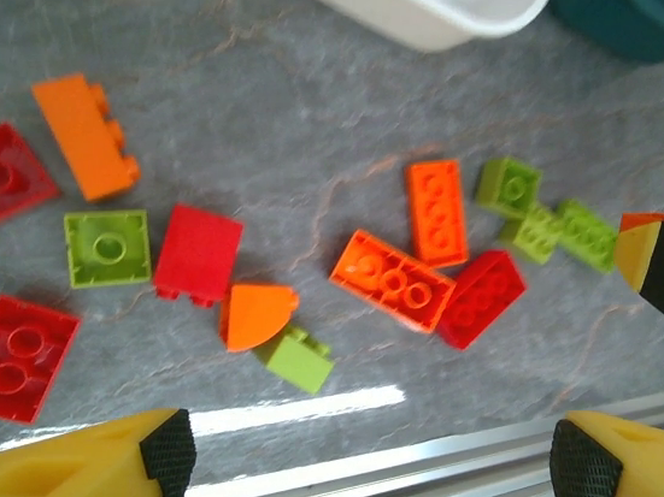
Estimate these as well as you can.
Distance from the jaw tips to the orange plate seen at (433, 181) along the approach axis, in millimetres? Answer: Around 210 millimetres.
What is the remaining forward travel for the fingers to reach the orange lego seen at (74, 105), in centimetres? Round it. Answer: Around 13 centimetres.
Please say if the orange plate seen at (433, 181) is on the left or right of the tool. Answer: Right.
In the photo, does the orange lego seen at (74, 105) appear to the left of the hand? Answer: Yes.
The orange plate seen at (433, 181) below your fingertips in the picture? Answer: No.
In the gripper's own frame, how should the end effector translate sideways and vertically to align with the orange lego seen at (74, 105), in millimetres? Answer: 122 millimetres left, then 45 millimetres up.
